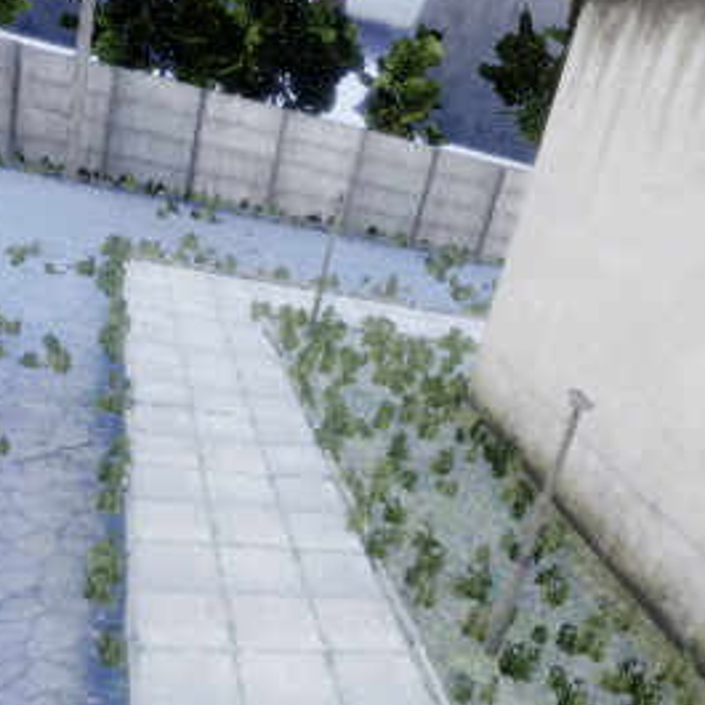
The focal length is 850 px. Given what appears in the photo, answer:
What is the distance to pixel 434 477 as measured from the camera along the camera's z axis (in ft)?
45.6

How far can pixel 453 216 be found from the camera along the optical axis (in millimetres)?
34149

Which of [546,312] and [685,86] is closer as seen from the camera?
[685,86]

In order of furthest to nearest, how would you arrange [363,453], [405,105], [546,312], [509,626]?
[405,105]
[546,312]
[363,453]
[509,626]

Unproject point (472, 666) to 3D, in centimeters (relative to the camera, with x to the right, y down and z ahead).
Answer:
(137, 358, 931)

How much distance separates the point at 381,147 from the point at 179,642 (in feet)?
85.9

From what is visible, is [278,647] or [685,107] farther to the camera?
[685,107]

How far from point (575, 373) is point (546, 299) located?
72.7 inches

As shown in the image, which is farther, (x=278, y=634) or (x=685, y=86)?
(x=685, y=86)

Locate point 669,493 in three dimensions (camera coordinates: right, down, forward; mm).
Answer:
(4333, 1942, 11207)

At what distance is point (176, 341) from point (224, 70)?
19136 mm

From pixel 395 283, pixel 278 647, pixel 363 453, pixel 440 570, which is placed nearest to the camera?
pixel 278 647

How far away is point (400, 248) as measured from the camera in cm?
3207

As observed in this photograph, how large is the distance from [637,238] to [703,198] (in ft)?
4.74

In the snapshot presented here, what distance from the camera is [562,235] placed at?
1500cm

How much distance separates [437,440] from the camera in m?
15.5

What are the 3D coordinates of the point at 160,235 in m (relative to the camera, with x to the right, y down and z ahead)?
(-5.40, -3.24, 25.24)

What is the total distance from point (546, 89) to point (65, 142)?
2156cm

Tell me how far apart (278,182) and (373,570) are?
2343 cm

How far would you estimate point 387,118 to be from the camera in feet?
121

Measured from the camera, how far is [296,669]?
8.66 meters

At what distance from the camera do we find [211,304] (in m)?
20.1

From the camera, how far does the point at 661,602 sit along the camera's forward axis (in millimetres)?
10995
